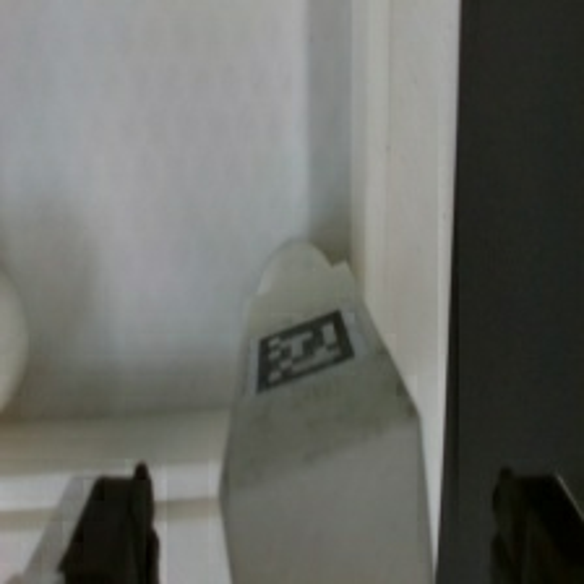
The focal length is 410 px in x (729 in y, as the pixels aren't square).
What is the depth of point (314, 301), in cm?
11.2
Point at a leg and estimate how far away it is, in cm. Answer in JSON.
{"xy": [327, 444], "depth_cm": 6.5}
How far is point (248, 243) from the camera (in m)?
0.15
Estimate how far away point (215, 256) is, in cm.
14.9
